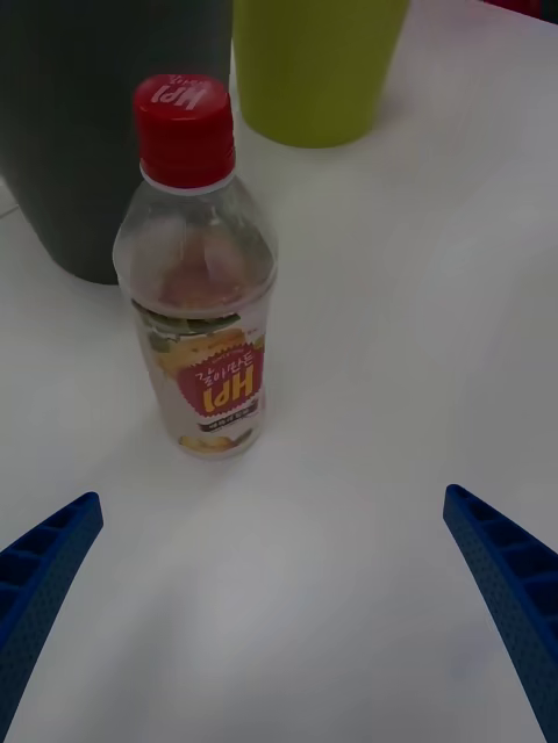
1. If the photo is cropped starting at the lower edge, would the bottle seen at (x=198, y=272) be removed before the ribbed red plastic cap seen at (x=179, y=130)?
Yes
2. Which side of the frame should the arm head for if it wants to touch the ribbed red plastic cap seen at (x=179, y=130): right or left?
Left
